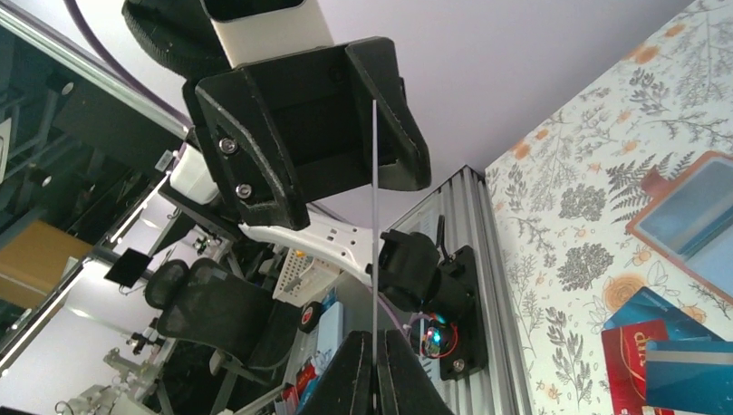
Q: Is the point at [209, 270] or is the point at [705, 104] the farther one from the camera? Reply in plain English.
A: That would be the point at [209, 270].
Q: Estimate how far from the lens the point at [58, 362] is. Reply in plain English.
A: Depth: 307 cm.
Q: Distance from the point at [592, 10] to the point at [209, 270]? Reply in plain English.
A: Just about 227 cm.
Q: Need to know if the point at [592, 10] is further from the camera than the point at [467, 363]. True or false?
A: True.
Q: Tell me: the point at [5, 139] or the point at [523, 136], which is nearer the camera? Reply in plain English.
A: The nearer one is the point at [523, 136].
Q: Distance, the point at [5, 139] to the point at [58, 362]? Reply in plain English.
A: Close to 195 cm.
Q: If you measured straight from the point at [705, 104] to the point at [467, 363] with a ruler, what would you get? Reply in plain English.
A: roughly 39 cm
